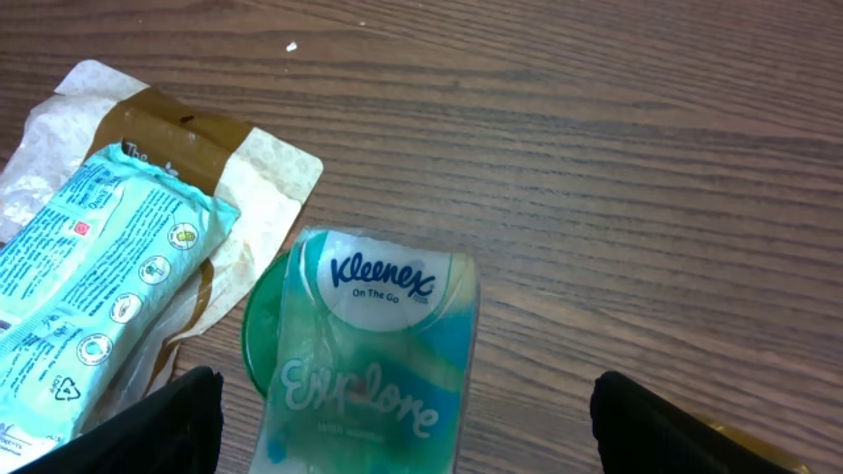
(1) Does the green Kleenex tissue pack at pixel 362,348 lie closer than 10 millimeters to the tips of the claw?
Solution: no
